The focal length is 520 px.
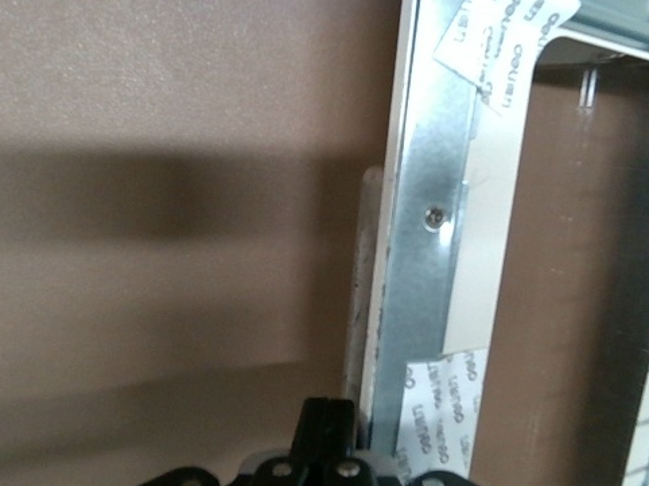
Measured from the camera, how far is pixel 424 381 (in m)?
0.13

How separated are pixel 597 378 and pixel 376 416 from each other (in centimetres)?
16.8

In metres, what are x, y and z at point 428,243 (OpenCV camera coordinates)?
(0.026, 0.000, 0.126)

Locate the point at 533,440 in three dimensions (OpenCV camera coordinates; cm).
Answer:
(10.1, 9.6, 24.2)

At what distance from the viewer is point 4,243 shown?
16.0 centimetres

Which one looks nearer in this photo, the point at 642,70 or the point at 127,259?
the point at 127,259

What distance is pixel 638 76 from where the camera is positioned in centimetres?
20.9

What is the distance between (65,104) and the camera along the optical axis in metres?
0.16

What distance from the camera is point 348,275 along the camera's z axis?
0.19 m

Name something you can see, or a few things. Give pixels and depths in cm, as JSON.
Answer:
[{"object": "steel bar handle", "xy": [358, 267], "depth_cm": 16.1}]

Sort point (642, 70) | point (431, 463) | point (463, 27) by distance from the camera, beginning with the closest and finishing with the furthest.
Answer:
point (463, 27) → point (431, 463) → point (642, 70)

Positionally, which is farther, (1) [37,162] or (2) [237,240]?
(2) [237,240]

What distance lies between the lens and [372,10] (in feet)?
0.57

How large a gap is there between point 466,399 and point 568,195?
121 mm

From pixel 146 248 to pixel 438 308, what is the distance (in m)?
0.10

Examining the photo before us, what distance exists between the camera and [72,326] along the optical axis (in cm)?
17.0

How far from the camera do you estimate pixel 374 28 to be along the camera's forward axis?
17.7 centimetres

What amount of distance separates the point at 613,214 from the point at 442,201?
0.14 m
